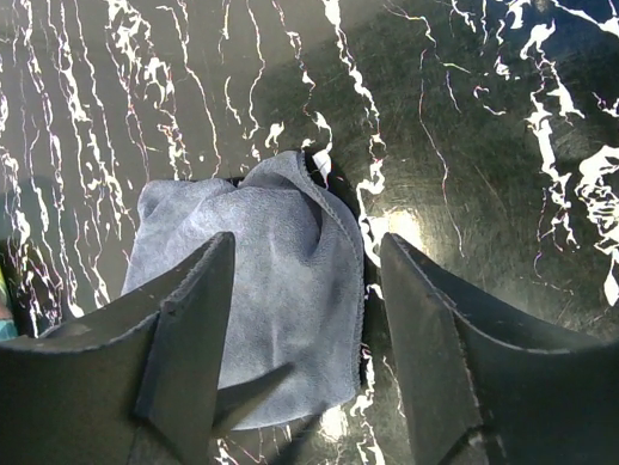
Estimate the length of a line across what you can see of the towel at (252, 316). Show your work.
Actual size: about 19.1 cm
Opposite edges: (222, 180), (277, 423)
Apparent size = sqrt((277 - 222)^2 + (423 - 180)^2) = 249 px
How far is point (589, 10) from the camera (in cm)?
24.6
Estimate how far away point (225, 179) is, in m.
0.391
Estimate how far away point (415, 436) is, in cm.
10.7
